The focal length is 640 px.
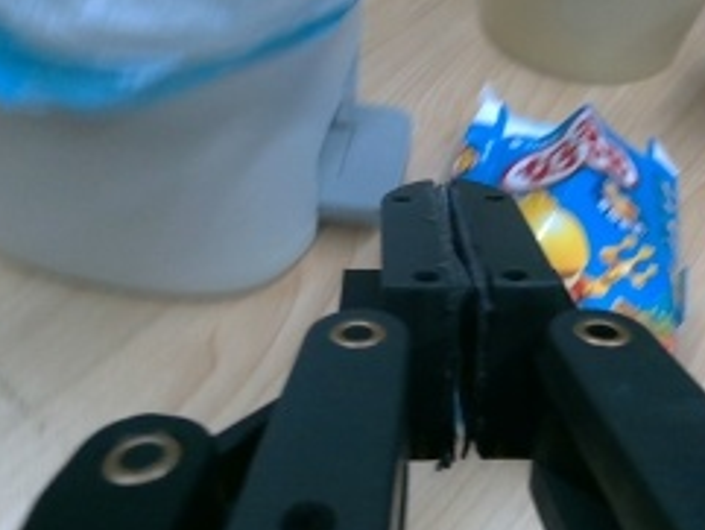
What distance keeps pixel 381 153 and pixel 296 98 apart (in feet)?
0.271

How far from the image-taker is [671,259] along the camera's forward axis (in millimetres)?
249

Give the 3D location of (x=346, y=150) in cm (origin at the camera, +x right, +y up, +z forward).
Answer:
(-0.2, 5.4, 29.7)

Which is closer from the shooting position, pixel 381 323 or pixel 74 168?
pixel 381 323

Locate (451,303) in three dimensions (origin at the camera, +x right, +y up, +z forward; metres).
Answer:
(0.014, -0.005, 0.085)

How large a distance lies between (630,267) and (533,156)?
0.080 metres

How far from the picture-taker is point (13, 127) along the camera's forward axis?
0.657 feet

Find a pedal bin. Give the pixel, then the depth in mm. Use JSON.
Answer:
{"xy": [115, 89], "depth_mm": 157}

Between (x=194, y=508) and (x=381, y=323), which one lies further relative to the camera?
(x=381, y=323)

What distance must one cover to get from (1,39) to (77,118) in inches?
1.59

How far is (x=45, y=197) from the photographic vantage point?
0.236 metres

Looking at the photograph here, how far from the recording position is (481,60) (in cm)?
38.9

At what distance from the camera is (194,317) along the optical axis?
0.280 meters

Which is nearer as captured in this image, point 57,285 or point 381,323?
point 381,323

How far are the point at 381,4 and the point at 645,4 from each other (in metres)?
0.172

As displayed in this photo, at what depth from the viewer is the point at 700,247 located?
0.988ft

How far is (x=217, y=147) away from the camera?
0.691 ft

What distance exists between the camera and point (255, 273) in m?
0.278
